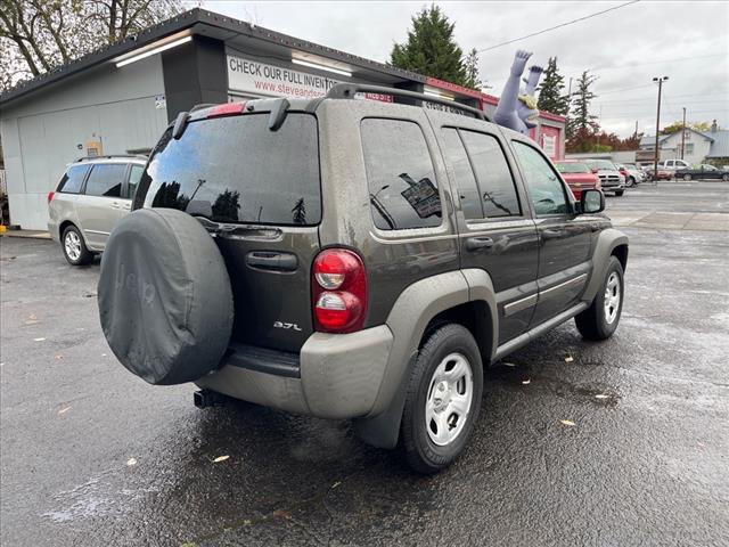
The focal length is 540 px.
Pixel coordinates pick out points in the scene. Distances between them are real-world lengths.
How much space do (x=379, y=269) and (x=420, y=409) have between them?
2.54ft

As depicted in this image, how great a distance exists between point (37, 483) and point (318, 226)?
2.15 metres

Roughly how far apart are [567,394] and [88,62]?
12657mm

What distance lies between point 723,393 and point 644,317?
213 cm

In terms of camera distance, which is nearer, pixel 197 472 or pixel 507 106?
pixel 197 472

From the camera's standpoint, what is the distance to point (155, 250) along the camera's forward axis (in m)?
2.53

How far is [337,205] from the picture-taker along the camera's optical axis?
244cm

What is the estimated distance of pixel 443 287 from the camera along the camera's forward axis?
2.80m

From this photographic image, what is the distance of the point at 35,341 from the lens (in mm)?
5582

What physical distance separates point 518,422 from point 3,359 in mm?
4632

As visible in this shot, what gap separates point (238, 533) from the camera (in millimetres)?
2490

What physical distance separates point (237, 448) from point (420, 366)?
1.32 metres

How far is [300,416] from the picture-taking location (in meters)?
3.63

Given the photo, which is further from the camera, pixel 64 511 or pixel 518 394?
pixel 518 394

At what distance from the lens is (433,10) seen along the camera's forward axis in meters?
31.9

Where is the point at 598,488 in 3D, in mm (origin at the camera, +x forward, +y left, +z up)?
(2768, -1199, -1100)

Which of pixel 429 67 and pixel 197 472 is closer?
pixel 197 472

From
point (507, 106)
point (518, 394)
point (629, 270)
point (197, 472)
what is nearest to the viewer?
point (197, 472)

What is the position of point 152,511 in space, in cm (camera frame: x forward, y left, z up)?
(269, 106, -118)

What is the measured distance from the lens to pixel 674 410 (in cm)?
362

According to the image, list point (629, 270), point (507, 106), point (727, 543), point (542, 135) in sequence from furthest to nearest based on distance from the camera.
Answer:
point (542, 135), point (507, 106), point (629, 270), point (727, 543)

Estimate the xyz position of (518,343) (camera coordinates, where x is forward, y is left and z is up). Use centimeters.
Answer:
(367, -105, -48)

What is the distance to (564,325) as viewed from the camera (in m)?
5.75
